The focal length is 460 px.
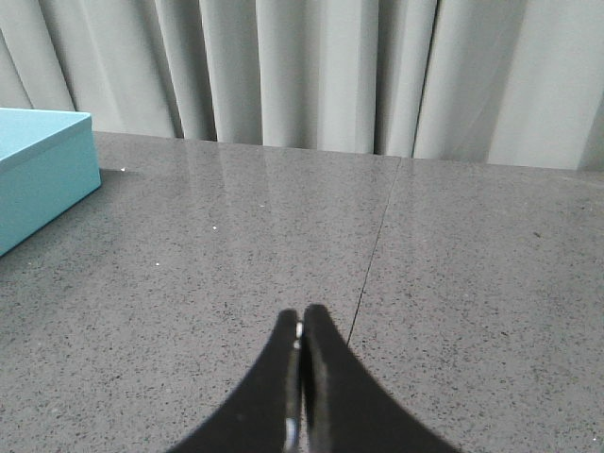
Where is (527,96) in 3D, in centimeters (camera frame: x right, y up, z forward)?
(31.6, 16.5, 65.0)

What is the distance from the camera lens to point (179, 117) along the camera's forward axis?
0.825 metres

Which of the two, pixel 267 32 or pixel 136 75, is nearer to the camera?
pixel 267 32

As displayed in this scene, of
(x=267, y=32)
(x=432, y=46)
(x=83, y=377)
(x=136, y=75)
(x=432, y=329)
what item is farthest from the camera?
(x=136, y=75)

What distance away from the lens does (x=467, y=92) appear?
0.661m

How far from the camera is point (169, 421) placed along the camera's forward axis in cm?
32.7

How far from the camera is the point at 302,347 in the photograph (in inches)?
3.63

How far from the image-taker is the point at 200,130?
816 mm

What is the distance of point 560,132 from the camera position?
0.647 meters

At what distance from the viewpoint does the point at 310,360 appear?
0.089 m

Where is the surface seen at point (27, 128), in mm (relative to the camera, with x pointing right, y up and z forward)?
(-380, 121, 656)

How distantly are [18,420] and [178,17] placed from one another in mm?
599

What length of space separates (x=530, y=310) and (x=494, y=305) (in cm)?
3.0

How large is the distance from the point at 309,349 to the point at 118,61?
2.604ft

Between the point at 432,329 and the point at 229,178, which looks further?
the point at 229,178

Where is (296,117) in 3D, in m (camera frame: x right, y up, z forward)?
(-0.004, 0.160, 0.756)

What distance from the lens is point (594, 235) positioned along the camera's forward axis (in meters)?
0.509

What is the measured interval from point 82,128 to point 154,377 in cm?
37.0

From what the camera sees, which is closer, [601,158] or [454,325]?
[454,325]

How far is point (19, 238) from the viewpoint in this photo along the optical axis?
0.524 m

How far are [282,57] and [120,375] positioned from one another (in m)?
0.507

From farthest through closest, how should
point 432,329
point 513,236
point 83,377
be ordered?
point 513,236
point 432,329
point 83,377

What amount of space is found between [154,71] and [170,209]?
30.7 centimetres
